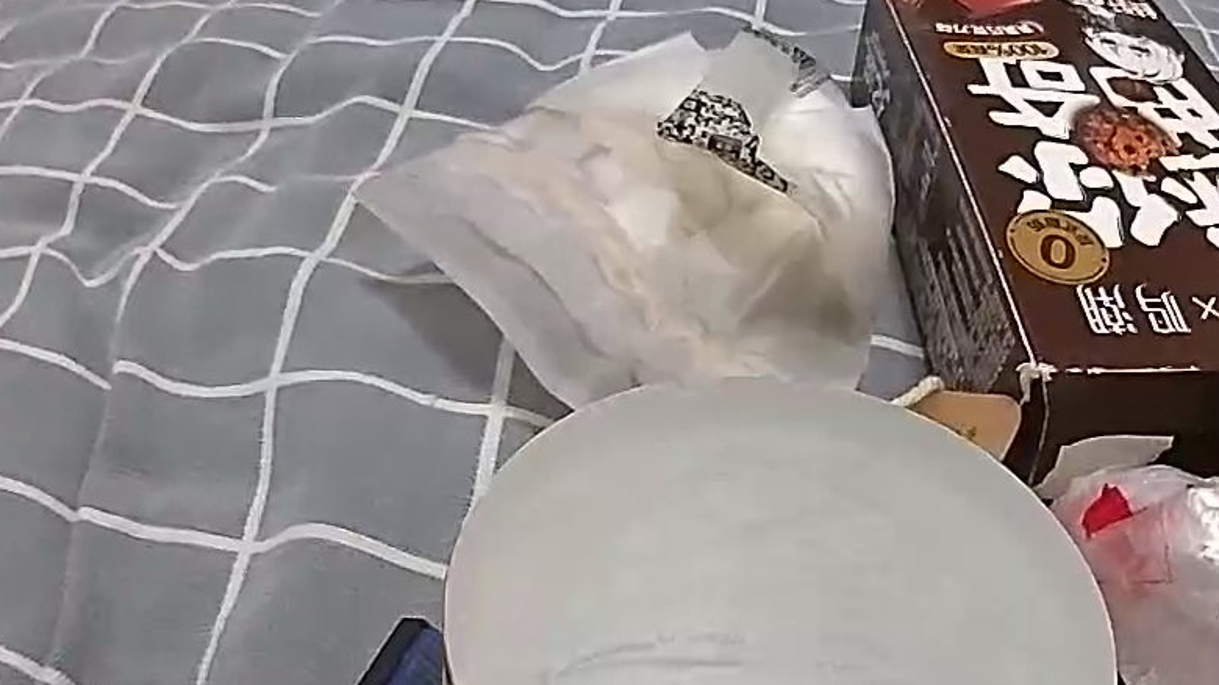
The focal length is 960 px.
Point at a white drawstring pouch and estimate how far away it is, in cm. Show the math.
Location: (683, 213)
Endpoints: (400, 235), (891, 201)
Apparent span = √((891 - 400)² + (235 - 201)²) = 492 px
True span ≈ 10.2 cm
Depth = focal length · true span / apparent span = 960 · 10.2 / 492 = 19.9 cm
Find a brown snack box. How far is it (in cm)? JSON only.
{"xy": [1110, 255], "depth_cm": 17.7}
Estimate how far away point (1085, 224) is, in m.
0.182
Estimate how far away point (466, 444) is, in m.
0.179
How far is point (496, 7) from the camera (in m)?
0.300
